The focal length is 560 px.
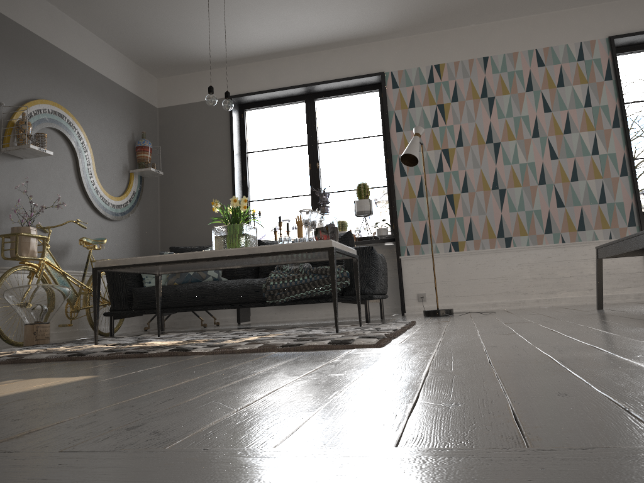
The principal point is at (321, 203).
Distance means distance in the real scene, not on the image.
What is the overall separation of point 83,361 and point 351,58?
471 cm

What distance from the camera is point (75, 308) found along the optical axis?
464cm

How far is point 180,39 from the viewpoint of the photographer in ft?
19.3

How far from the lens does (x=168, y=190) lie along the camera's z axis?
6.54 m

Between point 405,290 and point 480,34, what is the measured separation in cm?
283

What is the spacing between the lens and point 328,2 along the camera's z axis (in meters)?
5.33

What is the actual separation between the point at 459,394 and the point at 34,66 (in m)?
4.86

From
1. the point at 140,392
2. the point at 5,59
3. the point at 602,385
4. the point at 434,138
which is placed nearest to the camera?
the point at 602,385

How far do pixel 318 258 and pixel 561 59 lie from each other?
3.75 meters

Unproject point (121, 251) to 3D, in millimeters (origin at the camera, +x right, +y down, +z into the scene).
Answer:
(-2061, 492, 5725)

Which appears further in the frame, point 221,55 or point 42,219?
point 221,55

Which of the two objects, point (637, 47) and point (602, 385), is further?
point (637, 47)

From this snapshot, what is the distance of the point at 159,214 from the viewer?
6527mm

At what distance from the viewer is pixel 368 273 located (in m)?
4.19

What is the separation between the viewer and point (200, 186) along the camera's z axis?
645 cm

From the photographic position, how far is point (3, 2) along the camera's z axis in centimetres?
449

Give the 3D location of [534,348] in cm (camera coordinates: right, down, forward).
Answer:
(67, 46, 176)

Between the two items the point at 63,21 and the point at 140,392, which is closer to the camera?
the point at 140,392

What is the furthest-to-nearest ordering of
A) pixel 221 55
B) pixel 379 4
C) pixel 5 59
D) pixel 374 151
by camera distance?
1. pixel 374 151
2. pixel 221 55
3. pixel 379 4
4. pixel 5 59

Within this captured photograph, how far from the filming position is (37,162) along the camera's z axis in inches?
184

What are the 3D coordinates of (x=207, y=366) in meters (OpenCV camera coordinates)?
(-0.38, 0.54, 1.83)

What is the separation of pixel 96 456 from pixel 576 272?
17.6 ft

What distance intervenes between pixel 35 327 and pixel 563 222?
4682 millimetres
